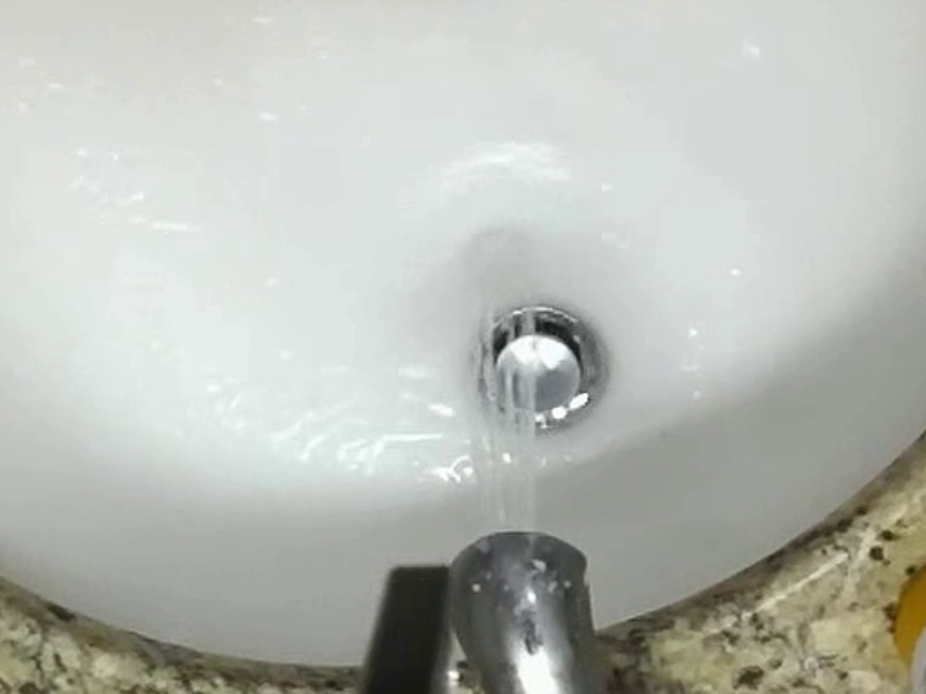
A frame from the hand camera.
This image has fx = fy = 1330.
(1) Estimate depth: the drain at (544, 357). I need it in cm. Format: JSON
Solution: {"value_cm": 41.3}
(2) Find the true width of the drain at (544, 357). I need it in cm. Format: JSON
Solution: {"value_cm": 4.0}
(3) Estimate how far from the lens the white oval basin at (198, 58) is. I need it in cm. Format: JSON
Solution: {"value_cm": 37.5}
